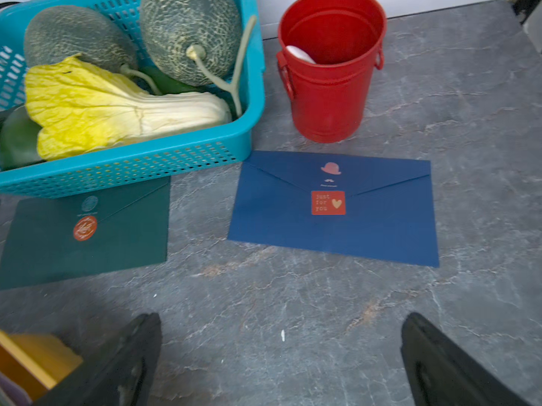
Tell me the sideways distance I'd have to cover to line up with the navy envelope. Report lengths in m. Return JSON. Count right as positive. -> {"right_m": 0.057}
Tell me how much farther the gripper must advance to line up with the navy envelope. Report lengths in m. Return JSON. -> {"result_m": 0.175}
